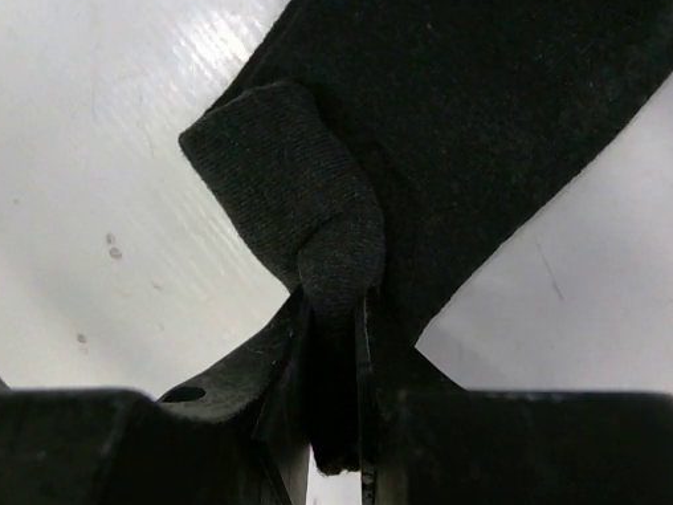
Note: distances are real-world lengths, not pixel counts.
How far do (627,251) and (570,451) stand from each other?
0.127 meters

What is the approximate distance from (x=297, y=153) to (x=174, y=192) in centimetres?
5.8

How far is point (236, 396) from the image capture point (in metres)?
0.073

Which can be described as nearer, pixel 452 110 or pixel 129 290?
pixel 452 110

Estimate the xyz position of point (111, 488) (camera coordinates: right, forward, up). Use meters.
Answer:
(-0.015, 0.035, -0.016)

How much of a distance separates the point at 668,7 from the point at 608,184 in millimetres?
45

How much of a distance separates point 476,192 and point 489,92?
0.027 m

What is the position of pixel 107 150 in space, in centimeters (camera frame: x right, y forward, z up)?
(-7.7, 17.6, 3.4)

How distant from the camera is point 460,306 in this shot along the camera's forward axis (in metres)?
0.156

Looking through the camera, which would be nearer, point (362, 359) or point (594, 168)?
point (362, 359)

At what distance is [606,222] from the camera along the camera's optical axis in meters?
0.139

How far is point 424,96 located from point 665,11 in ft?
0.198

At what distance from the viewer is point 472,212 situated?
5.65 inches

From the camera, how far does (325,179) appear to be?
13.4 cm

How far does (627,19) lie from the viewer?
12.0 centimetres

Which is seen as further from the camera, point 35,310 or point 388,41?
point 35,310

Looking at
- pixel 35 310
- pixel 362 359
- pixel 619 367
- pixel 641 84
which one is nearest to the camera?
pixel 362 359

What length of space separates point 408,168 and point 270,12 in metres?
0.062

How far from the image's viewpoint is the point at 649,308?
0.141m

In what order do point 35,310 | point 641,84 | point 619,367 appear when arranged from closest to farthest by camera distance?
point 641,84
point 619,367
point 35,310

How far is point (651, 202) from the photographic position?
0.135 m

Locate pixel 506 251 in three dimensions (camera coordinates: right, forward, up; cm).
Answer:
(4.9, 14.8, 0.0)

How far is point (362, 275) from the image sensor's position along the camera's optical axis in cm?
13.1
